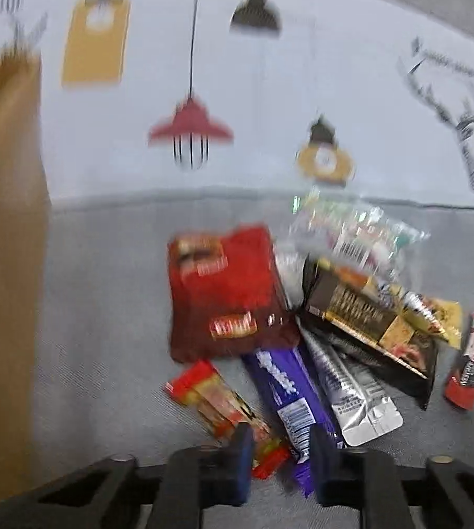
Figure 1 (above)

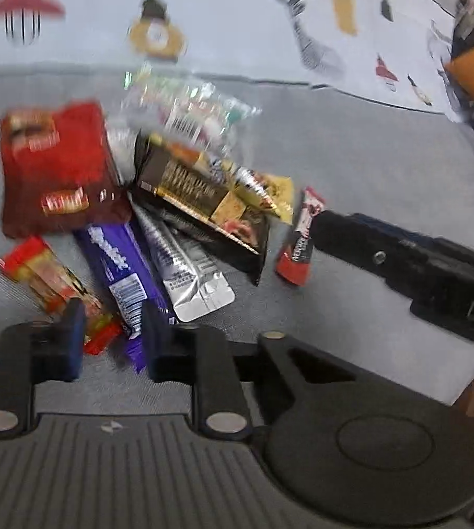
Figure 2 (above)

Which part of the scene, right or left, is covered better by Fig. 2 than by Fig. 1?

Right.

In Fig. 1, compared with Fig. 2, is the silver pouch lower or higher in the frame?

Lower.

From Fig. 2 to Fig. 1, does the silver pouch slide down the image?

Yes.

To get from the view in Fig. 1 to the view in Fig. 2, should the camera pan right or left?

Right.

